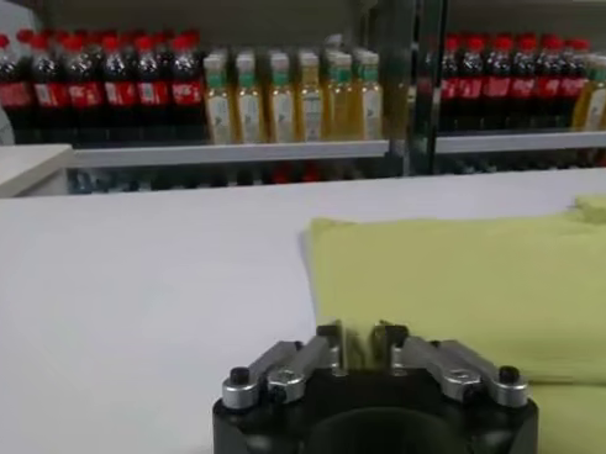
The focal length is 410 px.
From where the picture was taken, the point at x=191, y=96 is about 37.2 inches away.
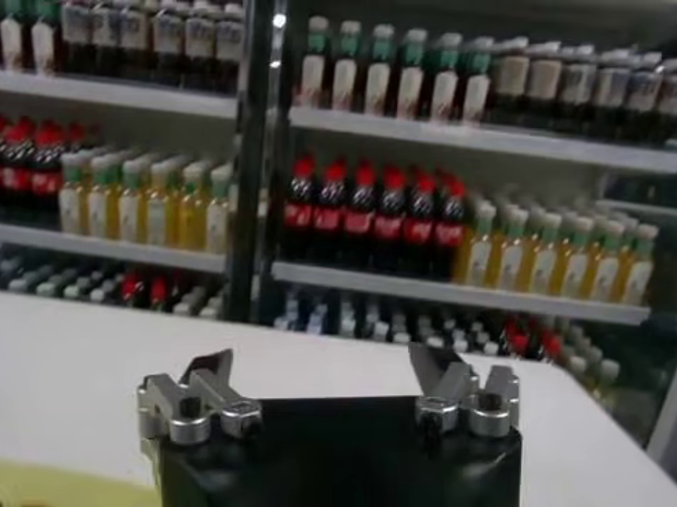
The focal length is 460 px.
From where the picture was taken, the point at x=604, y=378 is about 45.8 inches away.
